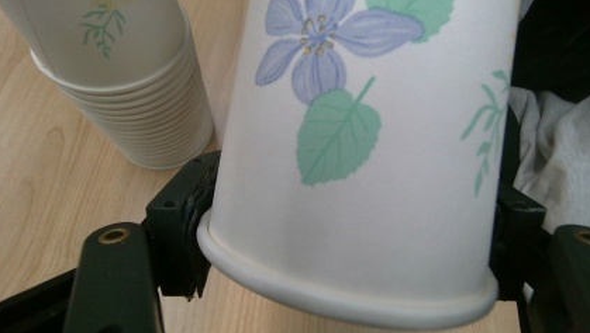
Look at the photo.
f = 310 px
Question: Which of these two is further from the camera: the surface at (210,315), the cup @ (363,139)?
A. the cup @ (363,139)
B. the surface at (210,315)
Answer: B

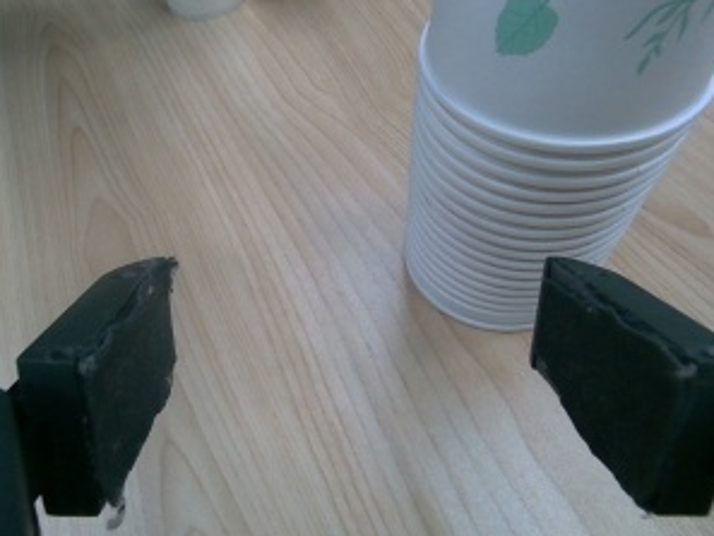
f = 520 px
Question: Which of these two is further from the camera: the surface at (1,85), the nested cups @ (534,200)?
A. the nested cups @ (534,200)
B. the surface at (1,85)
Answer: B

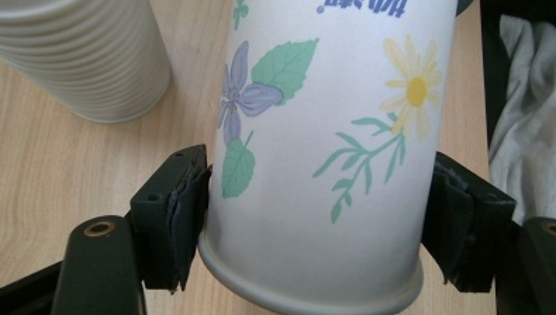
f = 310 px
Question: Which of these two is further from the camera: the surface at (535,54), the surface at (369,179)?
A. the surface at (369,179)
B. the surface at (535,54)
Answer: B

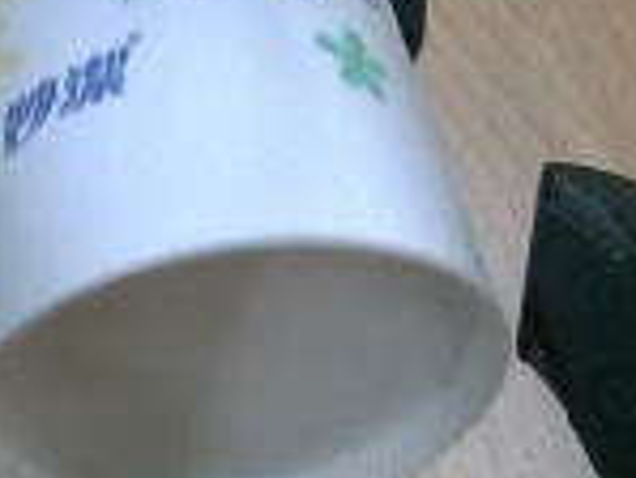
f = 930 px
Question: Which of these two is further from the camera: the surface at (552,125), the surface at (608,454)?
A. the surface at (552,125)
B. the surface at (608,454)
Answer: A

